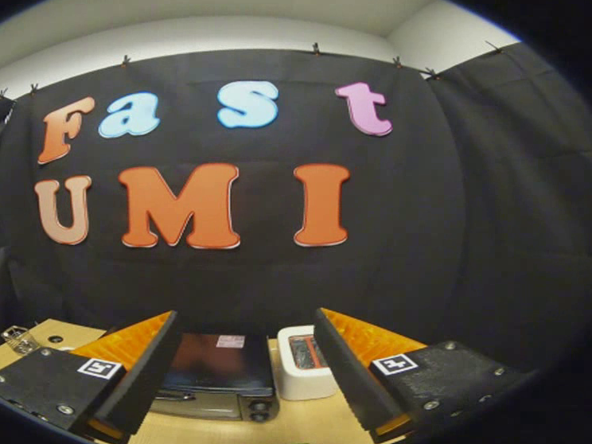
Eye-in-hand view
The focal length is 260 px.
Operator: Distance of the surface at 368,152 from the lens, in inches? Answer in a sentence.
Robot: The z-distance from the camera to the surface at 368,152 is 31.6 in.
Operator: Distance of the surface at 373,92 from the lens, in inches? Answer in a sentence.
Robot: The z-distance from the camera to the surface at 373,92 is 32.1 in.
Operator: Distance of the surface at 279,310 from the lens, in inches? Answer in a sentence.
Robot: The z-distance from the camera to the surface at 279,310 is 30.4 in.
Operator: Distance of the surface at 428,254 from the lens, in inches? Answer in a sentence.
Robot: The z-distance from the camera to the surface at 428,254 is 34.1 in.
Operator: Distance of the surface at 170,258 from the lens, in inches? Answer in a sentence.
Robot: The z-distance from the camera to the surface at 170,258 is 27.8 in.
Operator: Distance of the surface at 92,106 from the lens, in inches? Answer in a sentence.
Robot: The z-distance from the camera to the surface at 92,106 is 24.4 in.
